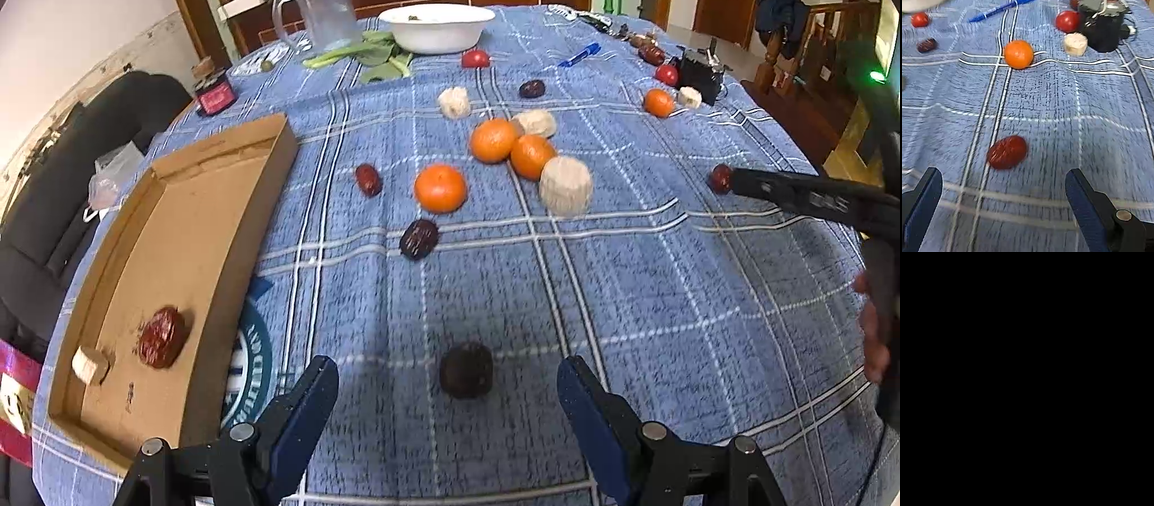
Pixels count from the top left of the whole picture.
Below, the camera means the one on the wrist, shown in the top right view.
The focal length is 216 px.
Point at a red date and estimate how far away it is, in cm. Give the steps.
Pixel: (1007, 151)
Edges: (986, 161), (1027, 145)
Size in pixels = √((1027 - 986)² + (161 - 145)²) = 44 px
Actual size ≈ 3.2 cm
Distance from the camera = focal length × actual size / size in pixels = 216 × 3.2 / 44 = 15.7 cm
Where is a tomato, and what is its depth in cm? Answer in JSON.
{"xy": [1067, 21], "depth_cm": 24.6}
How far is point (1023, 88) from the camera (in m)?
0.21
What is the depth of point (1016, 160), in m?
0.15
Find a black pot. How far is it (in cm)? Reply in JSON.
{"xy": [1106, 23], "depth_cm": 19.9}
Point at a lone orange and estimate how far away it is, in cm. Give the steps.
Pixel: (1018, 53)
Edges: (1003, 54), (1034, 54)
Size in pixels = 1034 - 1003 = 31 px
Actual size ≈ 3.2 cm
Distance from the camera = focal length × actual size / size in pixels = 216 × 3.2 / 31 = 22.3 cm
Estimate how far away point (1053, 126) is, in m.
0.18
